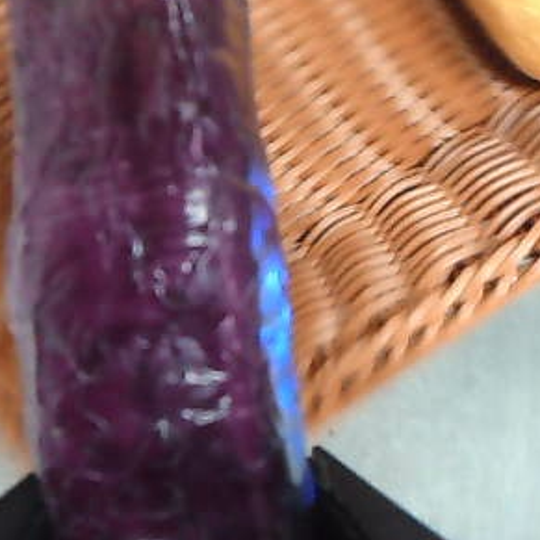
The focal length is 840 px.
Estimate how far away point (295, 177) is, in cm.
29.8
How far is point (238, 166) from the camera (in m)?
0.096
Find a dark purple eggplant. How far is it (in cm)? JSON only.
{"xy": [151, 325], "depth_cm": 9.4}
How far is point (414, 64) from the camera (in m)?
0.282
